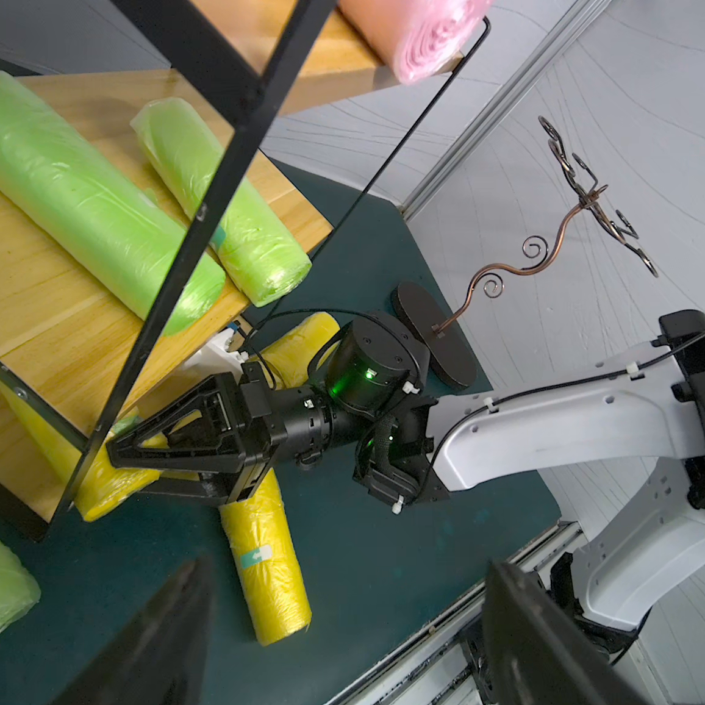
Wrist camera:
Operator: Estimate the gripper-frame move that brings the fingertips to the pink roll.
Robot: Right: 2.1 cm, then up: 11.4 cm, then forward: 9.6 cm
